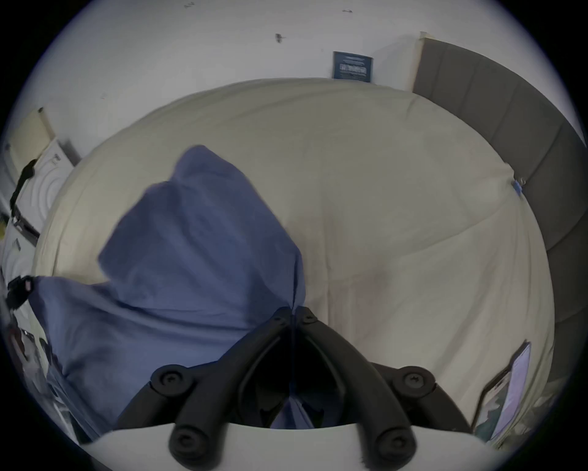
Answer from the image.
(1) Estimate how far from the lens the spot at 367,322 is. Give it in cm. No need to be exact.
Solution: 11 cm.
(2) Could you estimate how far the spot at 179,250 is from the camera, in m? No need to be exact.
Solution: 0.14 m.
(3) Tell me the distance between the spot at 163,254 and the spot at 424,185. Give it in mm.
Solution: 290 mm.
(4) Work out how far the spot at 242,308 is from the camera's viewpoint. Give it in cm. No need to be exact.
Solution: 12 cm.
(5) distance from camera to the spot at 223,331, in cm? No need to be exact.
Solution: 11 cm.
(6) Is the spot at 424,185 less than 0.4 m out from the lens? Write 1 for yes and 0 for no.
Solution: 1
